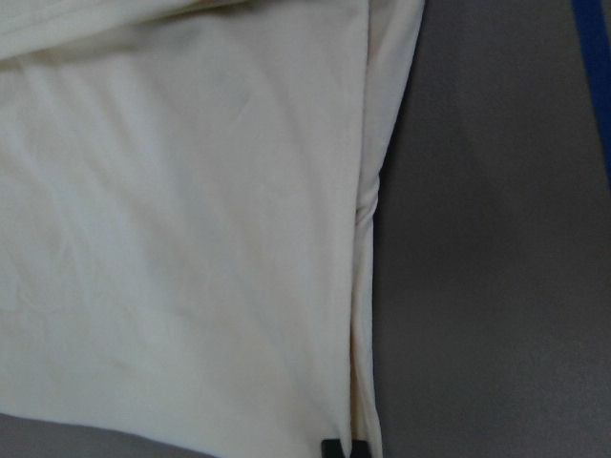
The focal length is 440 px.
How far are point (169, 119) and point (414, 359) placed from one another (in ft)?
0.548

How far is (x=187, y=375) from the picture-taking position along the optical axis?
0.234 metres

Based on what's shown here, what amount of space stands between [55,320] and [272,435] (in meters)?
0.144

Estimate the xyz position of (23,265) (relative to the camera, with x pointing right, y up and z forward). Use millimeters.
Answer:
(-163, -22, 254)

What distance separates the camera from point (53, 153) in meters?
0.236

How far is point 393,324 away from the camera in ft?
0.693

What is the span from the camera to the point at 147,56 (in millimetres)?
214

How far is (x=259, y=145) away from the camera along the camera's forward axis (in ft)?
0.689

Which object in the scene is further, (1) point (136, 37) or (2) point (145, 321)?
(2) point (145, 321)

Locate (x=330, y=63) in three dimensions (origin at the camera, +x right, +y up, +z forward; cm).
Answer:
(1.1, 7.3, 19.6)

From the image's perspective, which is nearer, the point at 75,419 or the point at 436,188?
the point at 436,188

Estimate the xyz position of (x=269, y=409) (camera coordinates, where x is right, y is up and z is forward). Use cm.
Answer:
(-1.8, -8.8, 21.3)

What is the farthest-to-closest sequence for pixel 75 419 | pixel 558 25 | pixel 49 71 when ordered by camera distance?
pixel 75 419 → pixel 49 71 → pixel 558 25

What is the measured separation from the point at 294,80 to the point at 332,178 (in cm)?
4.8

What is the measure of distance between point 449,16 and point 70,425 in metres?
0.303

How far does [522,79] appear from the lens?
0.179 meters

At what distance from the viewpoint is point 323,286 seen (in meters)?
0.201

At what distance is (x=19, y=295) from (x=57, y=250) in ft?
0.137

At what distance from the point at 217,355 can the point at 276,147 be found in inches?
4.35

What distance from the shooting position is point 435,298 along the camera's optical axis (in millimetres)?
204

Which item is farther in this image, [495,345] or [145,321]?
[145,321]

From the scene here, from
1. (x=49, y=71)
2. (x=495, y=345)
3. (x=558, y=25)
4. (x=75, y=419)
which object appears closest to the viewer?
(x=558, y=25)

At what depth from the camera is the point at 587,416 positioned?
198mm
